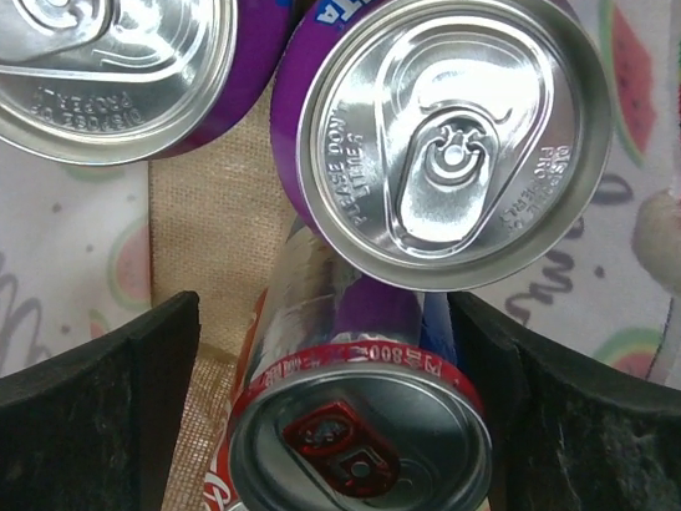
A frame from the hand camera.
> camera to the purple Fanta can at column 442, row 126 longer than camera to the surface at column 288, row 313? Reply YES or NO.
NO
> camera to the surface at column 232, row 278 longer than camera to the surface at column 560, row 69? Reply YES or NO.
YES
> camera to the surface at column 346, row 66 longer than camera to the surface at column 243, row 142? Reply YES or NO.
NO
